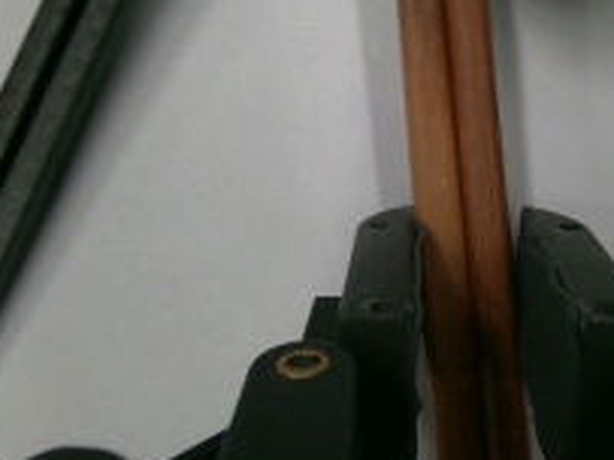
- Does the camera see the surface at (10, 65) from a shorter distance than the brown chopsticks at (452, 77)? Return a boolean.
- False
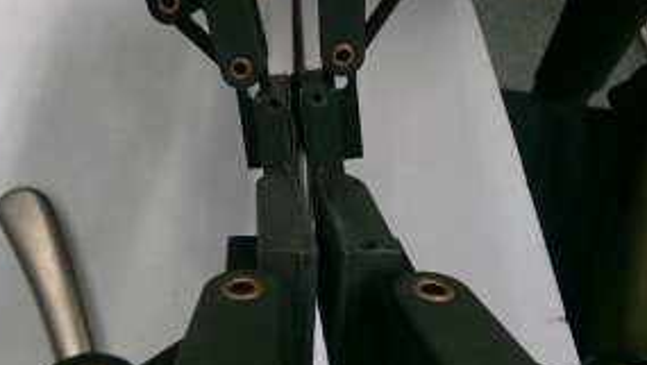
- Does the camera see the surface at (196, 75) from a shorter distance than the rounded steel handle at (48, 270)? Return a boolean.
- False
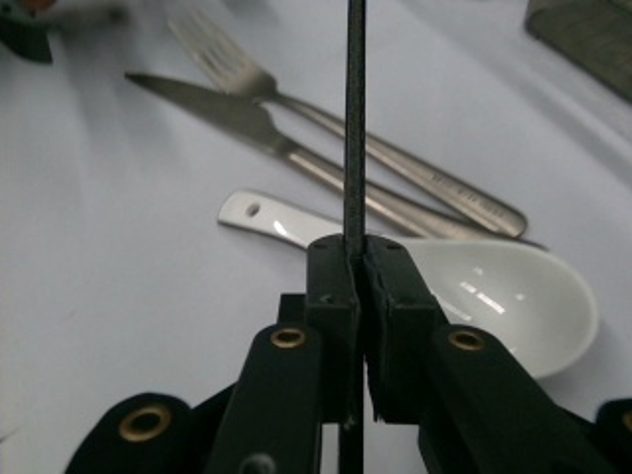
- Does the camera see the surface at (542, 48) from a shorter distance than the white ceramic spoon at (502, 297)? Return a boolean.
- False
